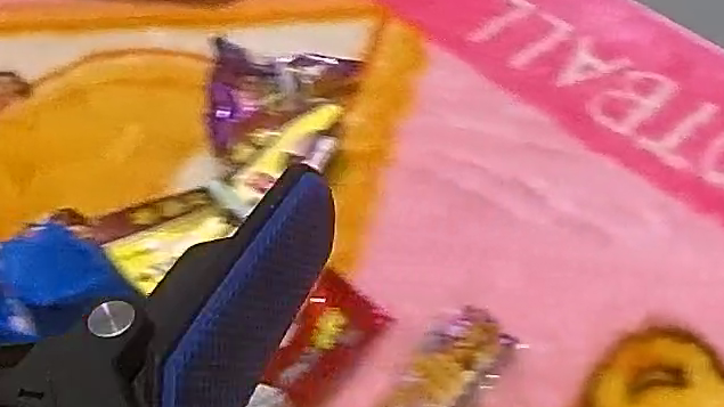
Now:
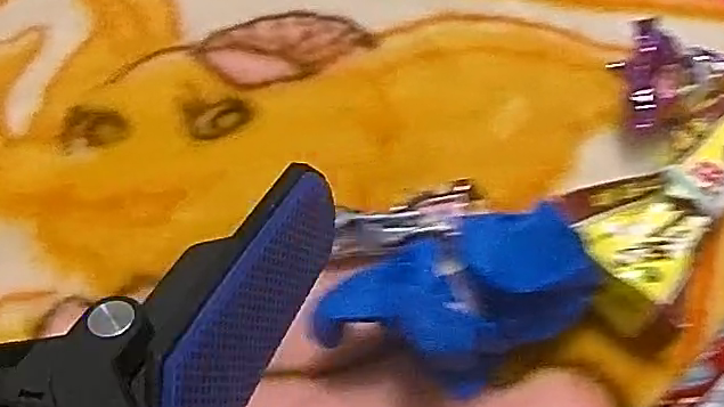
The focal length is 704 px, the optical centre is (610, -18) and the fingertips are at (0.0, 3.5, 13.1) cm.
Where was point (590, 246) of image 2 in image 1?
[120, 262]
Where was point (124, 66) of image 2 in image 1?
out of view
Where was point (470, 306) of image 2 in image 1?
[24, 322]
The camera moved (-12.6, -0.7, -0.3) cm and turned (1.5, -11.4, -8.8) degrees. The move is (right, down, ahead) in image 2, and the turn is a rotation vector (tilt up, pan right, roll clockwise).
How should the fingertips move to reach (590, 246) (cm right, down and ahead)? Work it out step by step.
In image 1: (120, 262)
Lens distortion: too large to triangulate
Depth ≈ 19.4 cm
Right of the camera ≈ -0.6 cm
Down from the camera ≈ 7.7 cm
Offset = (right, down, depth) - fingertips = (-0.6, 7.7, 19.4) - (0.0, 3.5, 13.1) = (-0.6, 4.2, 6.3) cm
Between the fingers? no
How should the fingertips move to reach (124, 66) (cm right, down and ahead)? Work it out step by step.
In image 1: out of view, so can't triangulate
Depth ≈ 25.1 cm
Right of the camera ≈ -21.1 cm
Down from the camera ≈ 3.7 cm
Offset = (right, down, depth) - fingertips = (-21.1, 3.7, 25.1) - (0.0, 3.5, 13.1) = (-21.1, 0.2, 12.0) cm
Between the fingers? no
